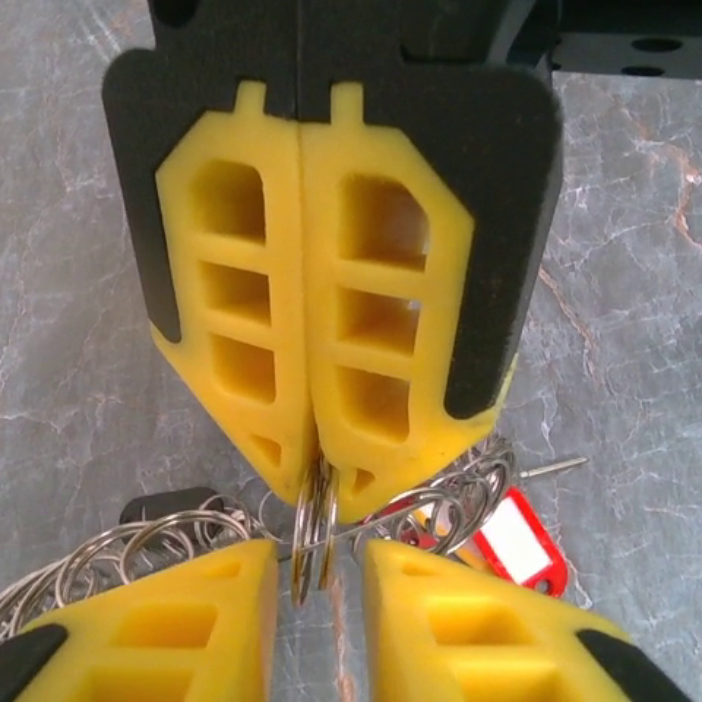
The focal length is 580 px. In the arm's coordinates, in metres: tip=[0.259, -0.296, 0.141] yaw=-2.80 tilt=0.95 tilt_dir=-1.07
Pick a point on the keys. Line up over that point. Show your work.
Keys: at (518, 538)
Spot straight below the gripper: (400, 611)
Error right in the image ≈ 0.044 m
Error up in the image ≈ 0.022 m
Image right, in the arm's axes = (cos(yaw), sin(yaw)) = (cos(-2.80), sin(-2.80)) = (-0.942, -0.335)
Image up, in the arm's axes = (-sin(yaw), cos(yaw)) = (0.335, -0.942)
Move = error right × image right + error up × image up = 0.044 × (-0.942, -0.335) + 0.022 × (0.335, -0.942) = (-0.034, -0.035) m
Goal = tip + move = (0.259, -0.296) + (-0.034, -0.035) = (0.225, -0.331) m
Distance to move = √((-0.034)² + (-0.035)²) = 0.049 m
Lined up to begin with (within 0.02 m)? 0.049 ≥ 0.02, so no
